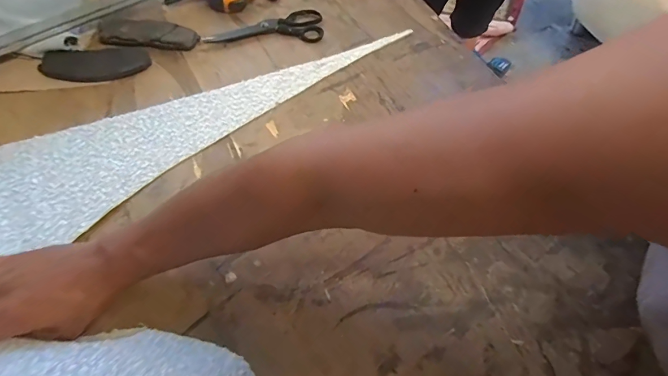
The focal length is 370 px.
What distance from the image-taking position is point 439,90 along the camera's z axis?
594 mm

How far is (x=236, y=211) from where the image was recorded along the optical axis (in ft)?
0.969

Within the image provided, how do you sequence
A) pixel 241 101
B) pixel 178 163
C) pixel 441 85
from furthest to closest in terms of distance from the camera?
pixel 441 85 > pixel 241 101 > pixel 178 163

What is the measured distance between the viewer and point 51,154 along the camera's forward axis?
467 millimetres

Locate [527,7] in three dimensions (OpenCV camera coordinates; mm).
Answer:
(1162, -1080, 2200)

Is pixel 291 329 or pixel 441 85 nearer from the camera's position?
pixel 291 329

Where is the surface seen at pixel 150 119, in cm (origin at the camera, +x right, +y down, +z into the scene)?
(-25.4, -9.4, 50.8)

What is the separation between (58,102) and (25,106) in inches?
1.59

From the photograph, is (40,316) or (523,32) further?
(523,32)

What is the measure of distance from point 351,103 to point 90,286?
1.318ft

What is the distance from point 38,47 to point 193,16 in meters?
0.232

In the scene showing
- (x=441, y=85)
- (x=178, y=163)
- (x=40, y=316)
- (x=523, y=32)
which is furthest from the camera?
(x=523, y=32)

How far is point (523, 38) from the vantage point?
215.4 cm

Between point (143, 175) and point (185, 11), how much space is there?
339 mm

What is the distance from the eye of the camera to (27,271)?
13.04 inches

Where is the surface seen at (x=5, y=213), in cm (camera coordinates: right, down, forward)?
(-37.5, 2.9, 41.8)

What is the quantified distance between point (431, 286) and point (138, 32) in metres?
0.580

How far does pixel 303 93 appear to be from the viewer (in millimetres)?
559

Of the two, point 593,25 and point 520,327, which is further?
point 593,25

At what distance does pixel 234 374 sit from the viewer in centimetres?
33.1

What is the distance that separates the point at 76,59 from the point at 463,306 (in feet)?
2.081

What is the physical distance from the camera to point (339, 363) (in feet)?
1.240

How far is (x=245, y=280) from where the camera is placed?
0.412 metres
